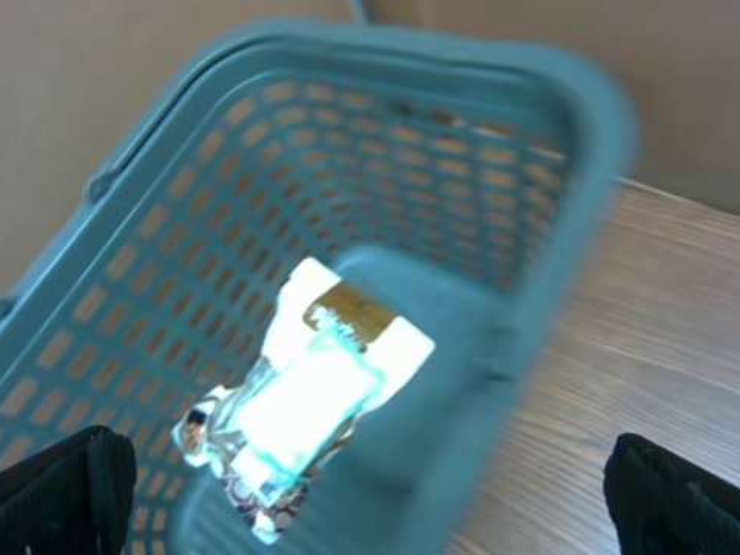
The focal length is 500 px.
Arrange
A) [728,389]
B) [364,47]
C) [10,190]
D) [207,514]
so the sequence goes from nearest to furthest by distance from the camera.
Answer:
1. [364,47]
2. [10,190]
3. [728,389]
4. [207,514]

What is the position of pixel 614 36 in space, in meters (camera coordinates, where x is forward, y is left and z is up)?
(0.404, -0.197, 0.195)

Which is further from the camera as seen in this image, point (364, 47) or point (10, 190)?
point (10, 190)

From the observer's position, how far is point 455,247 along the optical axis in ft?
1.482

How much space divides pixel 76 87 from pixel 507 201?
13.35 inches

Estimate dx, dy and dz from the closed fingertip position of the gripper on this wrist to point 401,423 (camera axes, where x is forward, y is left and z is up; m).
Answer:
(0.355, -0.030, -0.097)

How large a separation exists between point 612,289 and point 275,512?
1.211 ft

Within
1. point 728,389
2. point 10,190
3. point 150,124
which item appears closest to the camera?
point 150,124

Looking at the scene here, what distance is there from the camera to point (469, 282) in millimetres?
484

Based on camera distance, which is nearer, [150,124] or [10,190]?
[150,124]

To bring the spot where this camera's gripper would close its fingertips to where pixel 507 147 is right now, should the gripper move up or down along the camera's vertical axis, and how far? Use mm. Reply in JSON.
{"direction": "up", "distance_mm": 113}

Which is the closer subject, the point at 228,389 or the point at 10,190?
the point at 10,190

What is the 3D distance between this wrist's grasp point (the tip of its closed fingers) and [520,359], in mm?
112

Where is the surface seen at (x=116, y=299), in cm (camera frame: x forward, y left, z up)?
(35.4, 18.1, -1.6)

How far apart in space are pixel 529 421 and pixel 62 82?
18.50 inches

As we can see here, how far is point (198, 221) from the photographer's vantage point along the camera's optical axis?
15.36 inches

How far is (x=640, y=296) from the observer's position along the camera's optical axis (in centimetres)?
46.5

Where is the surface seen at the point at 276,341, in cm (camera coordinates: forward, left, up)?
(46.1, 8.6, -5.9)

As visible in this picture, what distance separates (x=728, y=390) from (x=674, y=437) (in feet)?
0.194

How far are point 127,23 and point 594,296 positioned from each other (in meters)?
0.473

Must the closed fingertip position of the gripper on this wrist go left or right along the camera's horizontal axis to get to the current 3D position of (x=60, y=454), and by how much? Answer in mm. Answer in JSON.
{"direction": "left", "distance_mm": 47}

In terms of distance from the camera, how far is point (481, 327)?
46.8 centimetres

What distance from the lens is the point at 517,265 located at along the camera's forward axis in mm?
414

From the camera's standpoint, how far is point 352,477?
0.440 meters

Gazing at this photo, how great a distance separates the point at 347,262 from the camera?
0.534 meters

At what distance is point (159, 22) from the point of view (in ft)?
1.375

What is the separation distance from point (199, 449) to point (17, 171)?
27.0 cm
